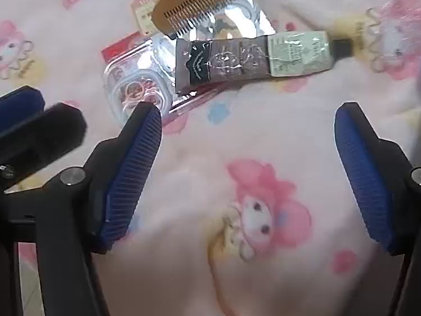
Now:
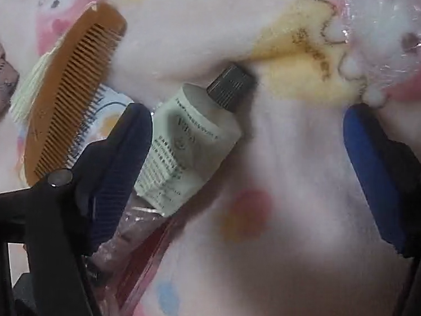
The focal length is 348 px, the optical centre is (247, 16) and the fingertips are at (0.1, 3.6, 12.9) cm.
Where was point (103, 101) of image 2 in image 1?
[238, 1]
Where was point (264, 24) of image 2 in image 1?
[344, 15]
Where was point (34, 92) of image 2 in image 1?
out of view
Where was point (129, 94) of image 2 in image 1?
[258, 6]
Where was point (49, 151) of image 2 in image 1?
[187, 7]
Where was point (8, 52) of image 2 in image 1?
out of view
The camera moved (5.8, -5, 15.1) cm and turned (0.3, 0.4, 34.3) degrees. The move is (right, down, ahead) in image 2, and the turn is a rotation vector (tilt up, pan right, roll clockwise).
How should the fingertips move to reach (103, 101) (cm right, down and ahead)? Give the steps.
Match in image 1: (238, 1)
Lens distortion: too large to triangulate
Depth ~ 16.6 cm
Right of the camera ~ -7.5 cm
Down from the camera ~ 4.4 cm
From the fingertips = (right, down, depth) - fingertips = (-7.5, 4.4, 16.6) - (0.1, 3.6, 12.9) = (-7.6, 0.8, 3.7) cm
Between the fingers? no
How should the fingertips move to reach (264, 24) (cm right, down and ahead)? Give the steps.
Match in image 1: (344, 15)
Lens distortion: small
Corrected for the turn = (344, 15) rotated by (-0.3, -0.4, -34.3) degrees = (325, -37)
Parallax in x = 325 - 264 = 61 px
Pixels from centre = 325 - 247 = 78 px
Depth = (focal length * move right - pixels from centre * move ahead) / parallax = (348 * 5.8 - 78 * 15.1) / 61 = (2018.4 - 1177.8) / 61 = 840.6 / 61 = 13.8 cm
Right of the camera = (x - centre x) * depth / focal length = (264 - 247) * 13.8 / 348 = 0.7 cm
Down from the camera = (y - centre y) * depth / focal length = (24 - 16) * 13.8 / 348 = 0.3 cm
From the fingertips = (right, down, depth) - fingertips = (0.7, 0.3, 13.8) - (0.1, 3.6, 12.9) = (0.6, -3.3, 0.9) cm
Between the fingers? no
